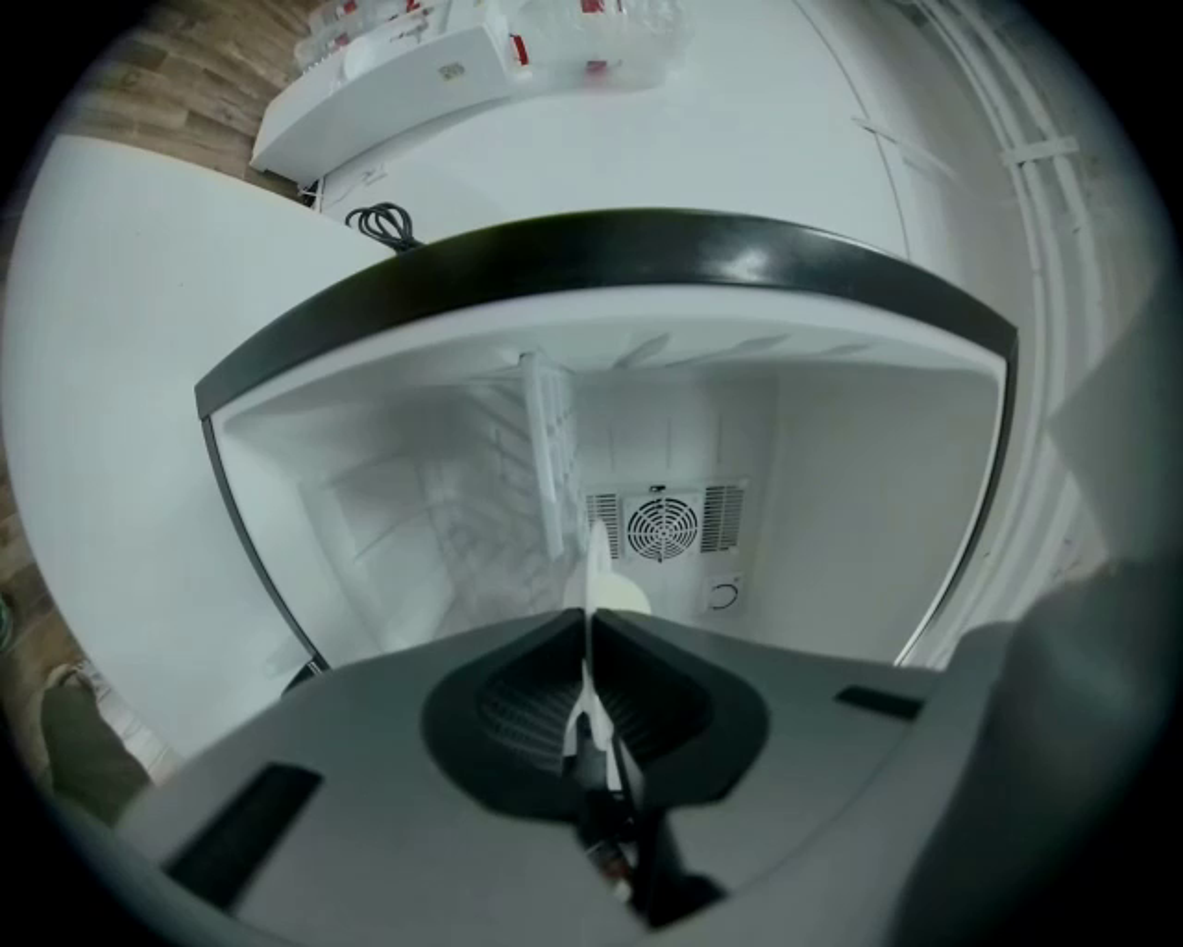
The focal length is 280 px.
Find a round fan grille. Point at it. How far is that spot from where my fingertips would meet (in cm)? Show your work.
Where the fingertips would meet: at (608, 600), depth ~ 11.0 cm
Round fan grille: at (662, 526), depth ~ 29.6 cm
Ahead = object depth - fingertip depth = 29.6 - 11.0 = 18.6 cm
Right of the fingertips ~ 7.2 cm
Down from the fingertips ~ 0.6 cm
Distance = sqrt(ahead**2 + right**2 + down**2) = sqrt(18.6**2 + 7.2**2 + 0.6**2) = 20.0 cm
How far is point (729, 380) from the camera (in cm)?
25.4
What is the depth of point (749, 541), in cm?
31.2
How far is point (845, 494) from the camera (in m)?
0.179
